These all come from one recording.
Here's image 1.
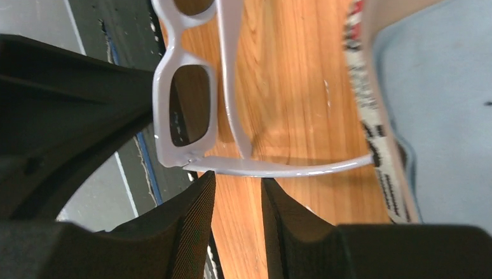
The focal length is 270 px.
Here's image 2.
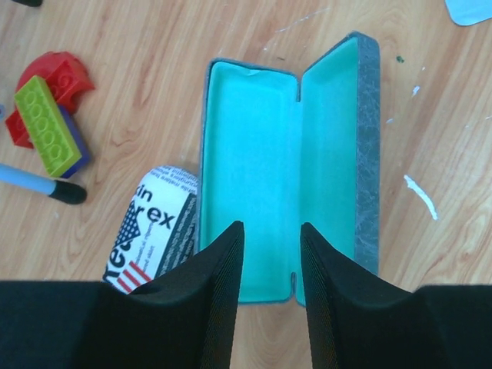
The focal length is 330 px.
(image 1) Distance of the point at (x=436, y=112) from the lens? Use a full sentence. The point at (x=436, y=112) is at a depth of 10.7 cm.
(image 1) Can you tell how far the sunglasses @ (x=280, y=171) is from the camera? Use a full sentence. The sunglasses @ (x=280, y=171) sits 15.5 cm from the camera.
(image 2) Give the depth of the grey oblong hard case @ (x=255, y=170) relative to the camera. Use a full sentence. The camera is separated from the grey oblong hard case @ (x=255, y=170) by 22.0 cm.
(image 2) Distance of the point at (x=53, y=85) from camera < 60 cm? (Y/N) Y
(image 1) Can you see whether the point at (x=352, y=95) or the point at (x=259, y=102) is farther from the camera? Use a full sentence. Of the point at (x=352, y=95) and the point at (x=259, y=102), the camera is farther from the point at (x=259, y=102).
